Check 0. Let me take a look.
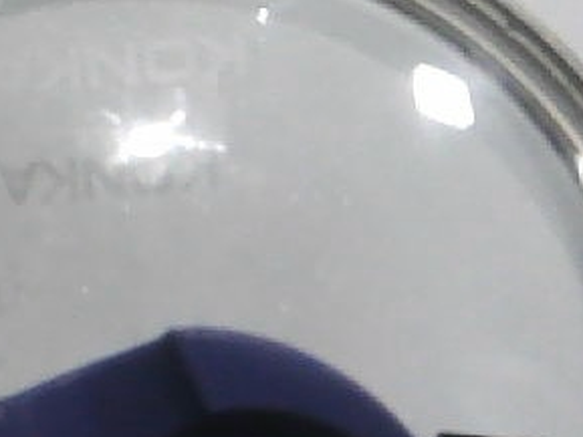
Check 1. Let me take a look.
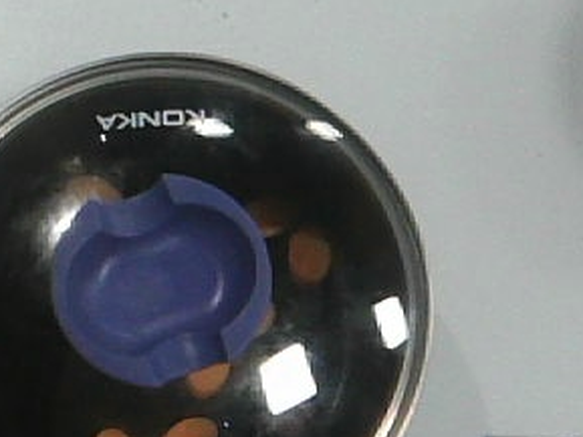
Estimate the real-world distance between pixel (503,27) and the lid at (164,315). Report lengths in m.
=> approx. 0.232 m
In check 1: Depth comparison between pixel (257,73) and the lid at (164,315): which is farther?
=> pixel (257,73)
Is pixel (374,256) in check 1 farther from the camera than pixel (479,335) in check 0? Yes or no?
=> yes
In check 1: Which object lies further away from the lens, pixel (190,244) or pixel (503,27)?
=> pixel (503,27)
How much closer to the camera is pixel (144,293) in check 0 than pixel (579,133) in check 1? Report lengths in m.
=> 0.274 m
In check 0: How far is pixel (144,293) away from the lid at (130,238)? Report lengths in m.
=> approx. 0.009 m
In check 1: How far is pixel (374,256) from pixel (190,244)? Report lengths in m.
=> approx. 0.072 m
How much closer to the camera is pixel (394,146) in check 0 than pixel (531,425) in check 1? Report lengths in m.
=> 0.242 m
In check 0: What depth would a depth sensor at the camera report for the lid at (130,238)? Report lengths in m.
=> approx. 0.154 m
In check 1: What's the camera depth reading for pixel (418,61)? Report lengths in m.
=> approx. 0.432 m
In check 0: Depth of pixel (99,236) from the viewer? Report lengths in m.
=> approx. 0.153 m
